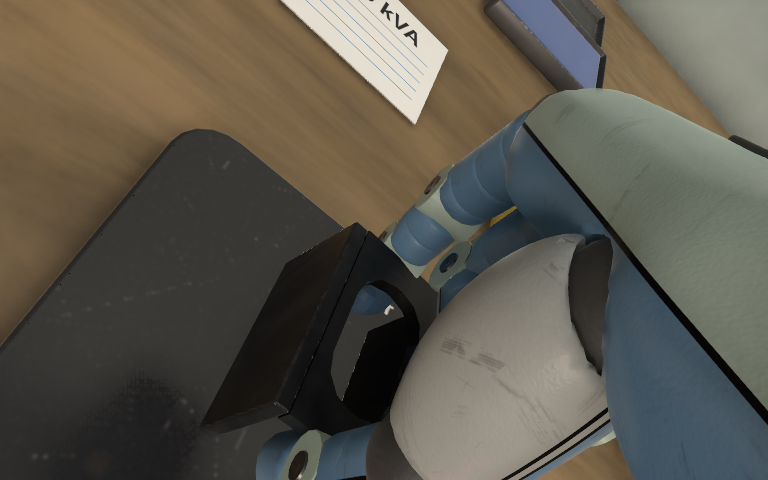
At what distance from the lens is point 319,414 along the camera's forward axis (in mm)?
128

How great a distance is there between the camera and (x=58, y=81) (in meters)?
0.230

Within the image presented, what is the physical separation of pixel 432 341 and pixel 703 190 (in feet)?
0.123

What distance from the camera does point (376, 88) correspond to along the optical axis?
33.9 centimetres

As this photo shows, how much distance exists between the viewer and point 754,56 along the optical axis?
2.086ft

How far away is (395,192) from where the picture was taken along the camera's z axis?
320 mm

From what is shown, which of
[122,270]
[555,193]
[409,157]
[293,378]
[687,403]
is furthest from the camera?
[409,157]

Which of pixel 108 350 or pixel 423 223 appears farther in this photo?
pixel 108 350

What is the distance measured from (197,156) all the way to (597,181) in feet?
0.578

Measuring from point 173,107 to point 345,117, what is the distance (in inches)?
3.49

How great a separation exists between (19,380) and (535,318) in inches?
5.86

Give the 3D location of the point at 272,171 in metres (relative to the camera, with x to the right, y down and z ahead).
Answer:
(-0.043, -0.026, 0.252)

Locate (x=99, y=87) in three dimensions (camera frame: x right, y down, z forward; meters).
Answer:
(-0.103, -0.055, 0.239)

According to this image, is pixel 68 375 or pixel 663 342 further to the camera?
pixel 68 375

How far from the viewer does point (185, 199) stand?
0.223 m

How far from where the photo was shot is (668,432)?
6.1cm

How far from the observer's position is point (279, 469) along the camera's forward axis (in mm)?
125

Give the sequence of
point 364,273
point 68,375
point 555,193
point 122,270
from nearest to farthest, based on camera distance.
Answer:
point 555,193, point 364,273, point 68,375, point 122,270

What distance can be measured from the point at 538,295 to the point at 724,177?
23 millimetres

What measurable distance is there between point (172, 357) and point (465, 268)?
0.337ft

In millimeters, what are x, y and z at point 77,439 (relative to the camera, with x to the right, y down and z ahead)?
(-81, 53, 174)

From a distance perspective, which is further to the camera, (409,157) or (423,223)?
(409,157)

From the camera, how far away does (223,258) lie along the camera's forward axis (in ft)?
0.733
